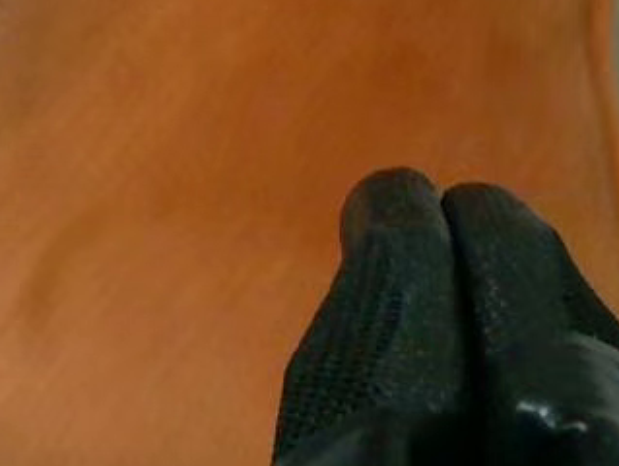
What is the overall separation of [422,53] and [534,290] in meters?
0.140

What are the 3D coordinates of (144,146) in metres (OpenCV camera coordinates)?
(-0.043, -0.023, 0.210)

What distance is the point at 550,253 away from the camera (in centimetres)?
7.4

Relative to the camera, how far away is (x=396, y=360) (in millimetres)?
65

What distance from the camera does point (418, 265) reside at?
0.071 metres

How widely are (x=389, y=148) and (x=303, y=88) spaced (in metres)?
0.030

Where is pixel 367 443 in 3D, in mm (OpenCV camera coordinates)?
(5, 17, 66)

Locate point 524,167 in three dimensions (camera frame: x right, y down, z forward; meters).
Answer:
(0.052, -0.016, 0.183)

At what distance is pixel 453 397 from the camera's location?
0.212 feet

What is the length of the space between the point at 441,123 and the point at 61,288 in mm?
106

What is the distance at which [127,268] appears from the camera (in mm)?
203

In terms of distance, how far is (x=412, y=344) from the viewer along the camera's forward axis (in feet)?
0.215

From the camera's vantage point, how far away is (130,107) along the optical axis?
0.215 m

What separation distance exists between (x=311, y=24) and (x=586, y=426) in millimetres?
162

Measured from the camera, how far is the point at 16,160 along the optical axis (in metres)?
0.227

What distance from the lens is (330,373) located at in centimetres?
6.7

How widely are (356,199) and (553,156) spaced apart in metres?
0.106
